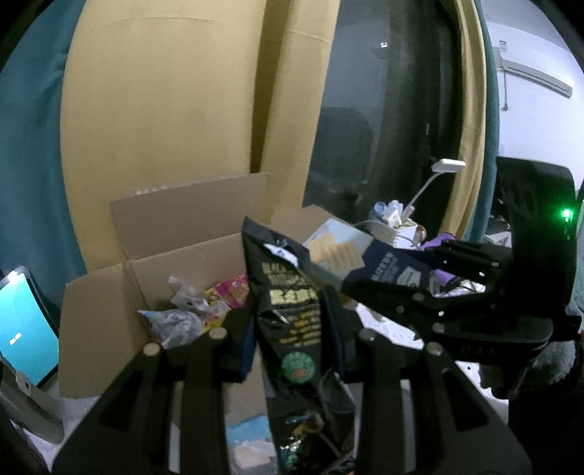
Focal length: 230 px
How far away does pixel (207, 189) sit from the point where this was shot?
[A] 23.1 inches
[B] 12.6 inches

[B] 12.6 inches

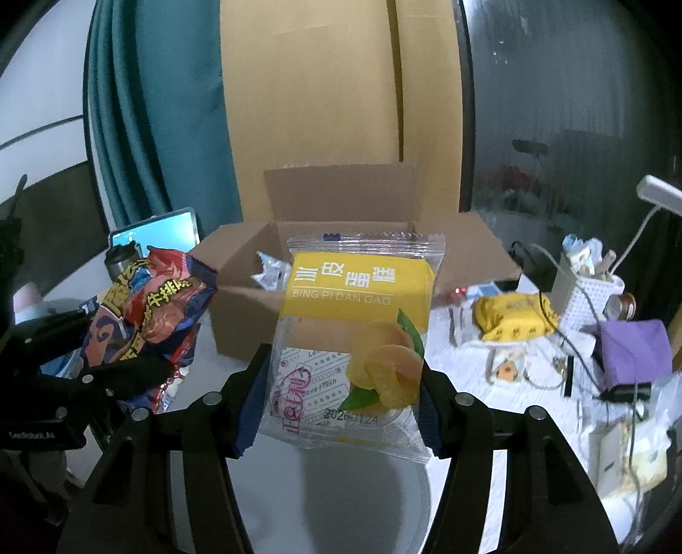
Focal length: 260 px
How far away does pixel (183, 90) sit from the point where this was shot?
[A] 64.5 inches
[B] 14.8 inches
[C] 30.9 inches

[B] 14.8 inches

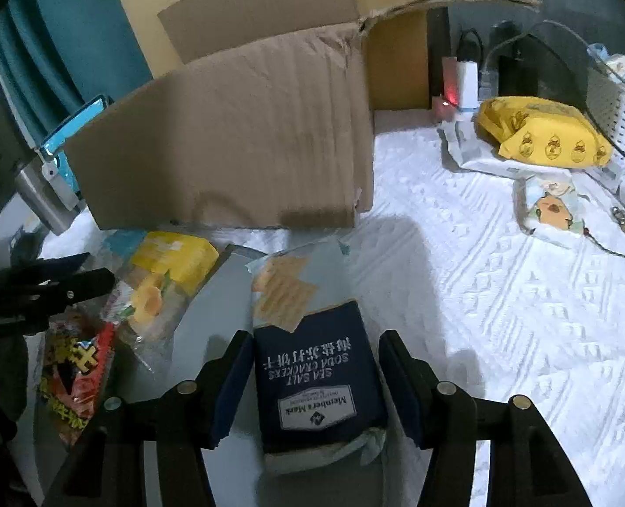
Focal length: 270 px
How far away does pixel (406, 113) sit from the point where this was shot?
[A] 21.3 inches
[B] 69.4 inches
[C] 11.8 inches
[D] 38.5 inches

[C] 11.8 inches

